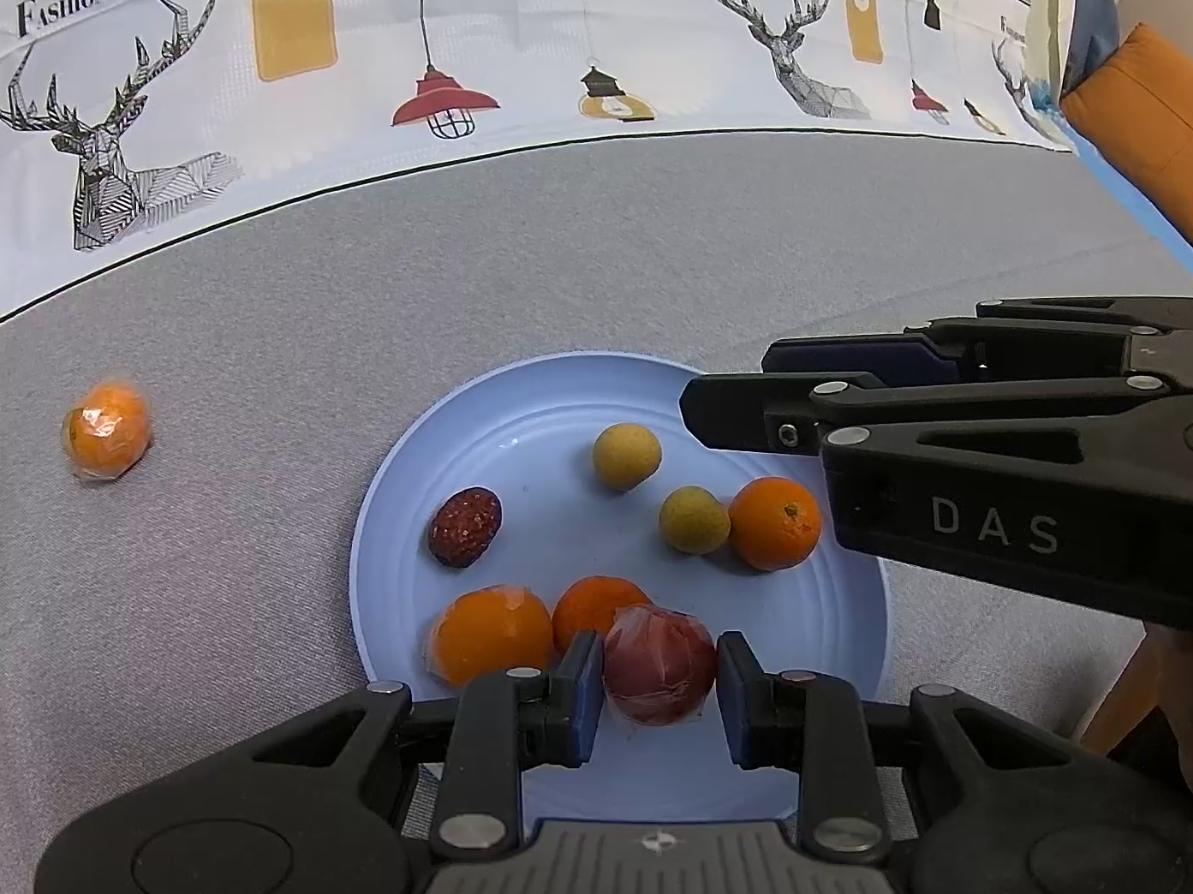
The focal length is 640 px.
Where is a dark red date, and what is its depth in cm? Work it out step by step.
Pixel: (462, 524)
Endpoints: (441, 505), (487, 547)
Span in the image = √((487 − 441)² + (547 − 505)²) = 62 px
Real span ≈ 2.3 cm
Depth = focal length × real span ÷ span in the image = 640 × 2.3 ÷ 62 = 23.7 cm
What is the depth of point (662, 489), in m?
0.27
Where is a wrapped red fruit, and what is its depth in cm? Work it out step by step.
Pixel: (659, 662)
Endpoints: (659, 607), (659, 725)
Span in the image = 725 − 607 = 118 px
Real span ≈ 2.7 cm
Depth = focal length × real span ÷ span in the image = 640 × 2.7 ÷ 118 = 14.6 cm
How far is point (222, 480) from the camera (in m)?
0.22
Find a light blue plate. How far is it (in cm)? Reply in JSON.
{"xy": [529, 399], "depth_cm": 26.0}
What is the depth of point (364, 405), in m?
0.26
